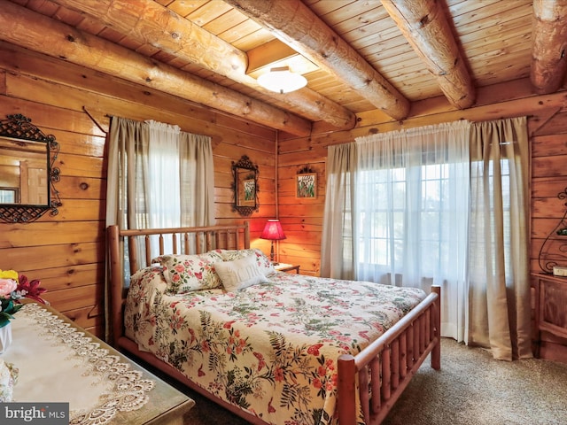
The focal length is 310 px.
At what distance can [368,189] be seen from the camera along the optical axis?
11.6ft

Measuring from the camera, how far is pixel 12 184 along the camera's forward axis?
2.10 metres

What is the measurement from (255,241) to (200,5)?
105 inches

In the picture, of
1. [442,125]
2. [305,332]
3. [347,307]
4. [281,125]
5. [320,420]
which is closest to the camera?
[320,420]

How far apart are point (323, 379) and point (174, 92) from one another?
7.99 feet

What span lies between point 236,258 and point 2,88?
6.76 feet

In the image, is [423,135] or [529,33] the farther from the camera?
[423,135]

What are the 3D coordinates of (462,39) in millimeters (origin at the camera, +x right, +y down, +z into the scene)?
(1215, -1179, 2137)

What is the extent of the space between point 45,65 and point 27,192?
0.94 m

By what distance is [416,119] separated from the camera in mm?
3336

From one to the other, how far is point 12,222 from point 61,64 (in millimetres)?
1222

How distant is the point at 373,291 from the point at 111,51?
259 centimetres

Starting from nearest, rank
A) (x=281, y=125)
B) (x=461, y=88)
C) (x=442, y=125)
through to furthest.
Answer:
(x=461, y=88)
(x=442, y=125)
(x=281, y=125)

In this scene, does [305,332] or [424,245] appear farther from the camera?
[424,245]

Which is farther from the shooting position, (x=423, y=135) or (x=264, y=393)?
(x=423, y=135)

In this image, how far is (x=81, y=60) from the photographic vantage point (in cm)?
211

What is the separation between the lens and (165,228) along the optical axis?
2830 mm

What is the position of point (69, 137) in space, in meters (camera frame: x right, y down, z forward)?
(-1.63, -0.57, 2.39)

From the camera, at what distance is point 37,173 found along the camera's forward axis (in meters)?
2.22

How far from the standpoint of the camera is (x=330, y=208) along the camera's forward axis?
3.79 meters

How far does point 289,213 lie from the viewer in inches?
168

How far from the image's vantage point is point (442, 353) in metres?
2.76

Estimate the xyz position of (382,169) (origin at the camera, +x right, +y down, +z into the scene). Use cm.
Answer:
(109, -47, 345)
